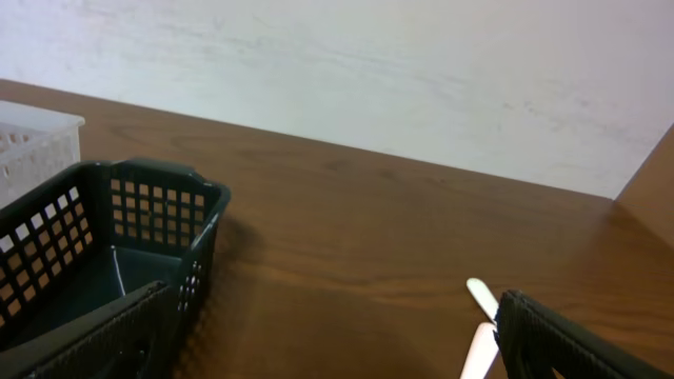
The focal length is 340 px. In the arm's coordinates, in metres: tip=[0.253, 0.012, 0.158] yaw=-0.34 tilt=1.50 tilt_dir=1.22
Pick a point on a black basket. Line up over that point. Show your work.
Black basket: pixel (106, 247)
Going straight down, the gripper lands: below the image
Error right in the image ≈ -0.190 m
Error up in the image ≈ 0.175 m
Image right, in the arm's axes = (cos(yaw), sin(yaw)) = (cos(-0.34), sin(-0.34)) = (0.943, -0.333)
Image up, in the arm's axes = (-sin(yaw), cos(yaw)) = (0.333, 0.943)
Move = error right · image right + error up · image up = -0.190 · (0.943, -0.333) + 0.175 · (0.333, 0.943) = (-0.121, 0.228) m
Target = tip + move = (0.253, 0.012) + (-0.121, 0.228) = (0.132, 0.240) m
Length of the move = √((-0.121)² + 0.228²) = 0.258 m
Lined up before the move (within 0.02 m)? 0.258 ≥ 0.02, so no
